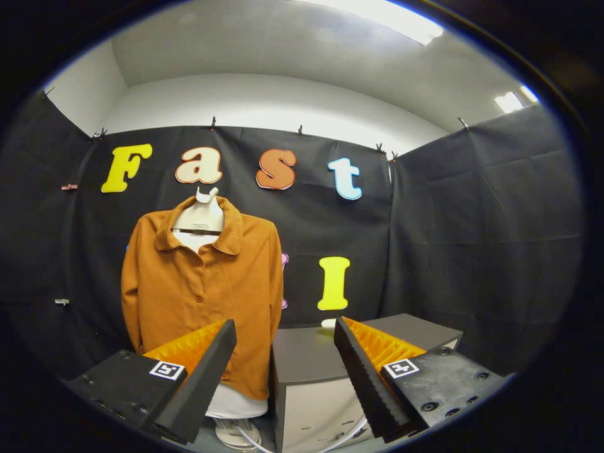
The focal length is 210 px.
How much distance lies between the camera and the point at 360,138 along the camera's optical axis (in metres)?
1.230

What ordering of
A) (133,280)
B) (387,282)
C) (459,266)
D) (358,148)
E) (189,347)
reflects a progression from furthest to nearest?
1. (358,148)
2. (387,282)
3. (459,266)
4. (133,280)
5. (189,347)

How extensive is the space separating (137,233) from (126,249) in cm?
45.1

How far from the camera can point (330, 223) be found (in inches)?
40.82

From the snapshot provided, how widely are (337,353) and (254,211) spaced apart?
0.747 metres

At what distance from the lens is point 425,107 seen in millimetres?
1557

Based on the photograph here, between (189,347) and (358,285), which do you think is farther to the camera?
(358,285)

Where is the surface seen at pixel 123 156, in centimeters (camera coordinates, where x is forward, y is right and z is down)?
(72.1, -93.2, -44.7)

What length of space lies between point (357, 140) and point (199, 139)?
95.7cm

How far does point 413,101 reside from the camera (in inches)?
59.76

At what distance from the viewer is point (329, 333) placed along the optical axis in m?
0.540

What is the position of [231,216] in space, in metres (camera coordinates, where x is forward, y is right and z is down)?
(0.489, -0.173, -0.029)

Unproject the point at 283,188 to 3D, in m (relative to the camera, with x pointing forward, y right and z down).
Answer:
(0.983, -0.088, -0.213)

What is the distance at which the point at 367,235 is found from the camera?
3.576 feet

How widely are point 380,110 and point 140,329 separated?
2131mm

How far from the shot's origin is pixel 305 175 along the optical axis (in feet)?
3.368

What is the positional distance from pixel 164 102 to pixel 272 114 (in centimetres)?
75.1

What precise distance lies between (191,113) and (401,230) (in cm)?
146.2

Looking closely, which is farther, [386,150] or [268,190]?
[386,150]

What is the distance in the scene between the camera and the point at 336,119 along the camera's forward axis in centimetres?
121.9

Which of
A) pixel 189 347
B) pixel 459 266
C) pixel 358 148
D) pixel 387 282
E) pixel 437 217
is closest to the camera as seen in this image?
pixel 189 347

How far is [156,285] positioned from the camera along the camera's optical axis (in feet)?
1.264

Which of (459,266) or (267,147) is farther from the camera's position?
(267,147)
